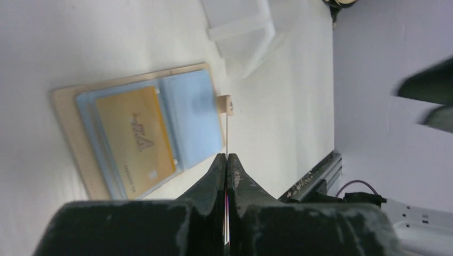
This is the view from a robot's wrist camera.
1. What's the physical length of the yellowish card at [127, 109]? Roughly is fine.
around 9 cm
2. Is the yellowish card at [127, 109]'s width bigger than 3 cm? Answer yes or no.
yes
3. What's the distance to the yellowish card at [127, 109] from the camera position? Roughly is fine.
around 19 cm
